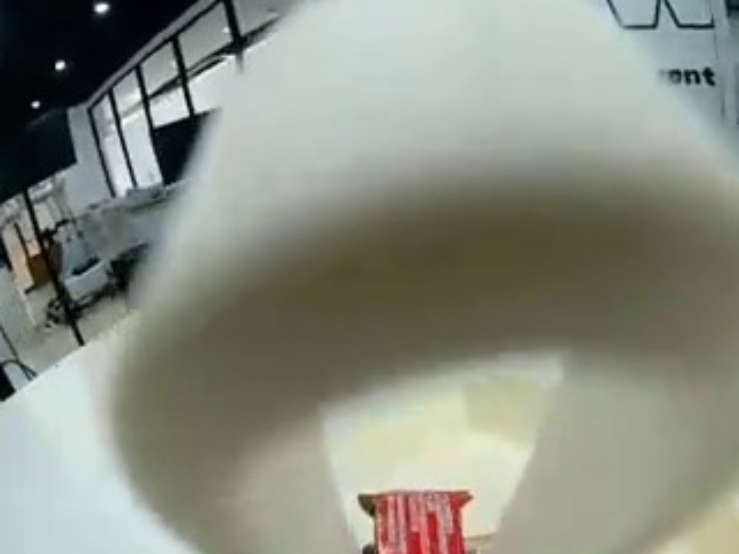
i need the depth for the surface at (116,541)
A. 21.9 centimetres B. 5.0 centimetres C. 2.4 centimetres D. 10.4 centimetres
A.
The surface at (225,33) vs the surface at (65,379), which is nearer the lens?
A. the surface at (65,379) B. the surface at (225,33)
A.
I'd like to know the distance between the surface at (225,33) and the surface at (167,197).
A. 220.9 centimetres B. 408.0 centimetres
A.
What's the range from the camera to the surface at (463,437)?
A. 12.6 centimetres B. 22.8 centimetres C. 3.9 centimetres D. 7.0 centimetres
B.
